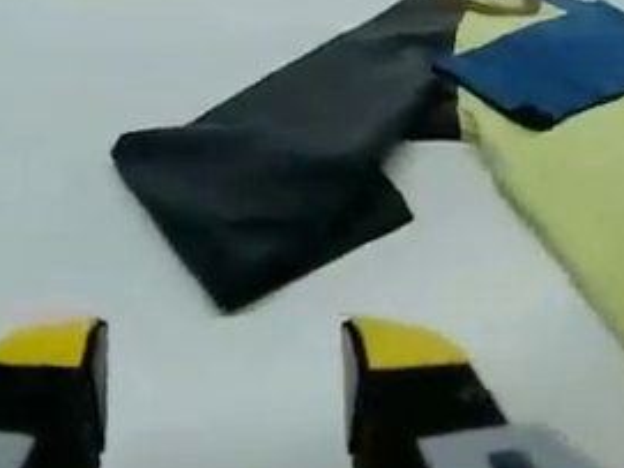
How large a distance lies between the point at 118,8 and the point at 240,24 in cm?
11.8

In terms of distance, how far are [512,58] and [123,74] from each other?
0.920 ft

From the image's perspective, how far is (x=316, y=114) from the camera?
0.833 ft

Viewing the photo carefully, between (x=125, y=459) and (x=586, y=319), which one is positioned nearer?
(x=125, y=459)

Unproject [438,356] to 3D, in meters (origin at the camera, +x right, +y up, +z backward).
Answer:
(0.027, -0.026, -0.098)

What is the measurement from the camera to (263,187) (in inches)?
8.42

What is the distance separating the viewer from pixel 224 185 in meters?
0.212

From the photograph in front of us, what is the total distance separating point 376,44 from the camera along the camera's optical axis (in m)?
0.323

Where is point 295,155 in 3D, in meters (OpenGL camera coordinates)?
(-0.007, 0.037, -0.226)

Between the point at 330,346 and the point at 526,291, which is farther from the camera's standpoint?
the point at 526,291

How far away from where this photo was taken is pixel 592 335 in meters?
0.181

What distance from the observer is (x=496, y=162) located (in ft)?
0.826

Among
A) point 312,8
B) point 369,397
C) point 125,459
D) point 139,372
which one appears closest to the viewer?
point 369,397

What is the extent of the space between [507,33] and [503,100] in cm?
12.1

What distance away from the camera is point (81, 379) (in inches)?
3.39

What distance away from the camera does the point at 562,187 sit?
24.2cm

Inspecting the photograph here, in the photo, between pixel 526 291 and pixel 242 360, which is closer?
pixel 242 360

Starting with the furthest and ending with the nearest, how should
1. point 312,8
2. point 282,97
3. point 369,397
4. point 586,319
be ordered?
point 312,8, point 282,97, point 586,319, point 369,397

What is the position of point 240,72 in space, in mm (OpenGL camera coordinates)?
(-45, 103, -297)

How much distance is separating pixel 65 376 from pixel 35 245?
0.129 m

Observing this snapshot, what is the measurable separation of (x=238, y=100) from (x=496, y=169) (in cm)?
15.0

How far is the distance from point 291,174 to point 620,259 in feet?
0.565

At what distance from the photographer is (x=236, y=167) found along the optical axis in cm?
22.0
